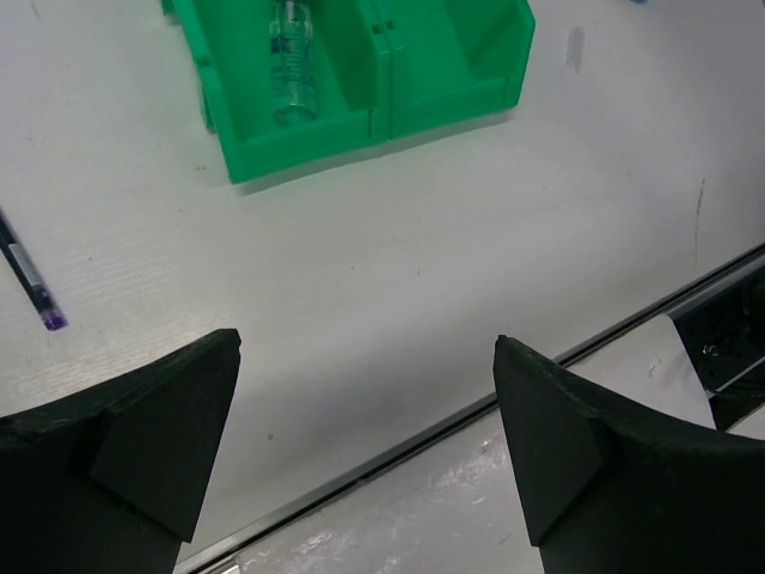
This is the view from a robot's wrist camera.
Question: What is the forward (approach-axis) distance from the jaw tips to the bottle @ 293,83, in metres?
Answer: 0.246 m.

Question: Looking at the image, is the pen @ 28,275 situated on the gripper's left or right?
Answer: Left.

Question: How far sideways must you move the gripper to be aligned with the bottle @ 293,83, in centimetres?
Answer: Left: 6.0 cm.

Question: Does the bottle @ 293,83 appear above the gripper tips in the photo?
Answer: Yes.

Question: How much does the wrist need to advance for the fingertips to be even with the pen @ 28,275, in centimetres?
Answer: 10.5 cm.

